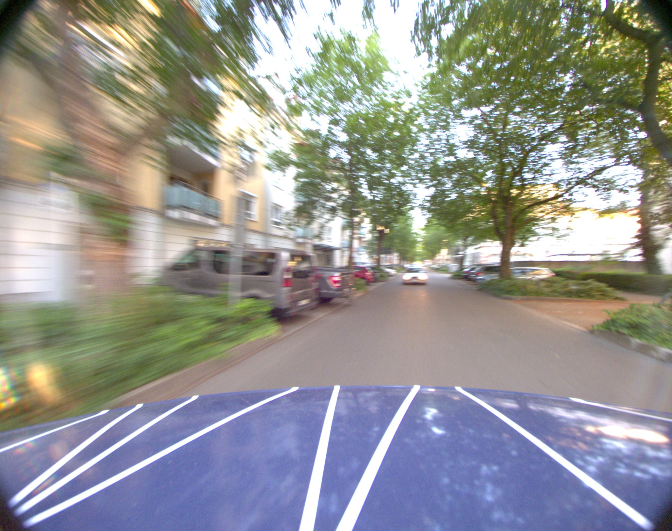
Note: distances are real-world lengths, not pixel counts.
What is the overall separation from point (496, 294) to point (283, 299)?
11.6 meters

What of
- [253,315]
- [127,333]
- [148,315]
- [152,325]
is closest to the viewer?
[127,333]

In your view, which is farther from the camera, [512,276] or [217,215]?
[512,276]

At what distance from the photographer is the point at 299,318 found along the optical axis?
593cm

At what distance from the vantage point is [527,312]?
28.6ft

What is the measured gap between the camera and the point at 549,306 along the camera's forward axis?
385 inches

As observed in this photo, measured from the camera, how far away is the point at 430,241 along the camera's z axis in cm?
5271

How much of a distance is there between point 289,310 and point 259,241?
1033 centimetres

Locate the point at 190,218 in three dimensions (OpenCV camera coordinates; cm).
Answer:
(-596, -199, 959)

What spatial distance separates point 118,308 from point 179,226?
827 cm

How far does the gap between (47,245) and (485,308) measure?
14.2m

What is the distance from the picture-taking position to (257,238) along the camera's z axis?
1470 centimetres

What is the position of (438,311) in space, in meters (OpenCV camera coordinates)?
(3.65, 1.57, 8.56)

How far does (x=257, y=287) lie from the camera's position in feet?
18.6

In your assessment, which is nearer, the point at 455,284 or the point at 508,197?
the point at 508,197

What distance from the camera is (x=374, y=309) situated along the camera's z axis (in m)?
9.09

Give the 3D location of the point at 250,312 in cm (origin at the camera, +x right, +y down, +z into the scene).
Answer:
(-177, 90, 485)

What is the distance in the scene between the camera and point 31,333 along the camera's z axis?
3.10 meters

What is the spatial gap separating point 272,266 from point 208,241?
6.72 m

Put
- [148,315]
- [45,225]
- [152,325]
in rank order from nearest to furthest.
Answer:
[152,325] → [148,315] → [45,225]

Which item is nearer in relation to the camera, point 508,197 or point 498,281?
point 508,197

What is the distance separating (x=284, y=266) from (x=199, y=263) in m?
2.46

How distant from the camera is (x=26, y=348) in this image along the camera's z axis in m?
3.02
